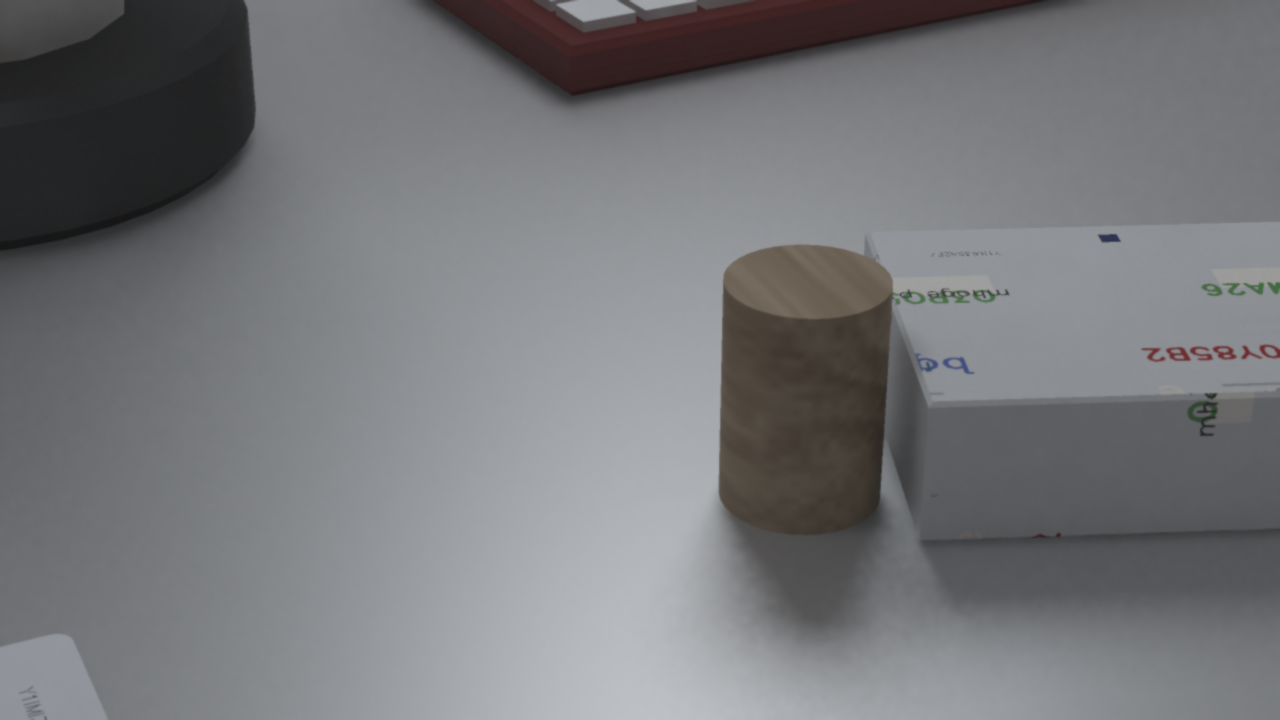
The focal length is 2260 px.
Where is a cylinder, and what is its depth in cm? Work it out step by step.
Position in the image: (803, 388)
Edge pixels: (799, 534), (809, 245)
Apparent span = sqrt((809 - 799)^2 + (534 - 245)^2) = 289 px
Physical span ≈ 5.2 cm
Depth = focal length * physical span / apparent span = 2260 * 5.2 / 289 = 40.7 cm
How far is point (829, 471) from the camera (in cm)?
40.2
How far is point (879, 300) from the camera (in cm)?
39.4
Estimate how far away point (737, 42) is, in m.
0.616
